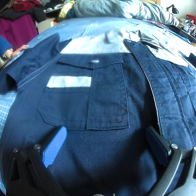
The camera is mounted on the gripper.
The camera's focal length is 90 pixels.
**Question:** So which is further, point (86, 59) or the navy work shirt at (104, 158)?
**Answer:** Point (86, 59).

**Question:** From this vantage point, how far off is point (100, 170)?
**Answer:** 7 cm.

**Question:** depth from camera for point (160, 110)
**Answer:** 10 cm.

